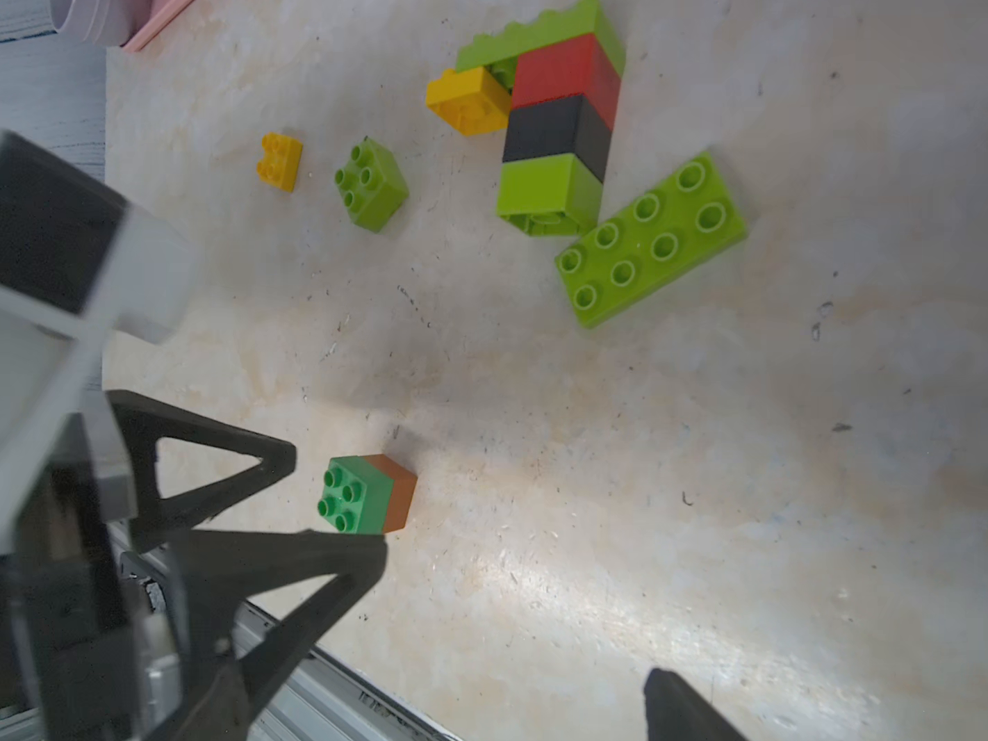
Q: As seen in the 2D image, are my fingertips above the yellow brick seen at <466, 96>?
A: No
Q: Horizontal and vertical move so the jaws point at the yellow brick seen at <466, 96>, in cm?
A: Right by 0.7 cm, up by 11.3 cm
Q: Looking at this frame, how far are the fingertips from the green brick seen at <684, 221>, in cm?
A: About 16.0 cm
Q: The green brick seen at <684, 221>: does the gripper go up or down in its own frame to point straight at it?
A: Up
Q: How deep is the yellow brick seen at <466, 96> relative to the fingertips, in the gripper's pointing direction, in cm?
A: About 17.8 cm
